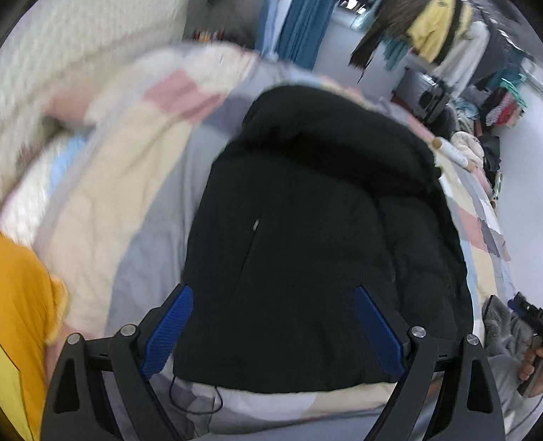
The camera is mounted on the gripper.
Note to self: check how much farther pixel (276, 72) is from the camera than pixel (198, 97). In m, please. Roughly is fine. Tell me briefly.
0.22 m farther.
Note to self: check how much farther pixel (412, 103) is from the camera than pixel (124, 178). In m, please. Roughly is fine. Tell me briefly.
1.25 m farther.
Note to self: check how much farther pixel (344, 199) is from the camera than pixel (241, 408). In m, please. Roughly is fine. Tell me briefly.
0.16 m farther.
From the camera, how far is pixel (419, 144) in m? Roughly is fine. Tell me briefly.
About 0.38 m.
